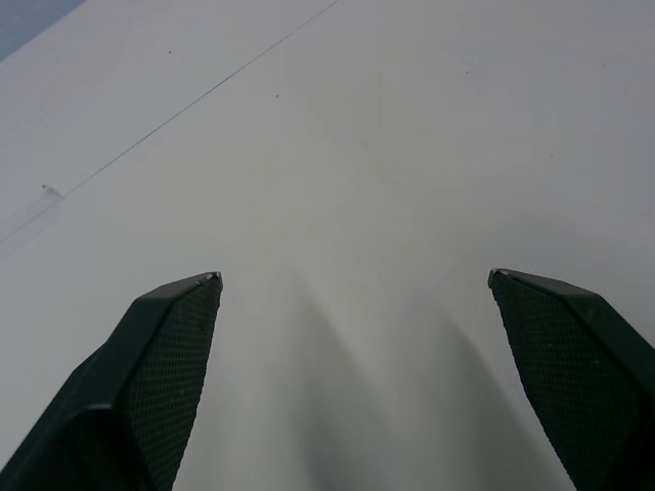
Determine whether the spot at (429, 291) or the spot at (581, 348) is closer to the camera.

the spot at (581, 348)

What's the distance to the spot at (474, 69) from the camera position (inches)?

7.1 in

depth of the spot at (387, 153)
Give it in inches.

6.8 in

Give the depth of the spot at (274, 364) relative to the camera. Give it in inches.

5.4 in

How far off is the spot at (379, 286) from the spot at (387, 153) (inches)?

2.5 in

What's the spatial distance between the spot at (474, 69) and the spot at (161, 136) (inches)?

7.2 in

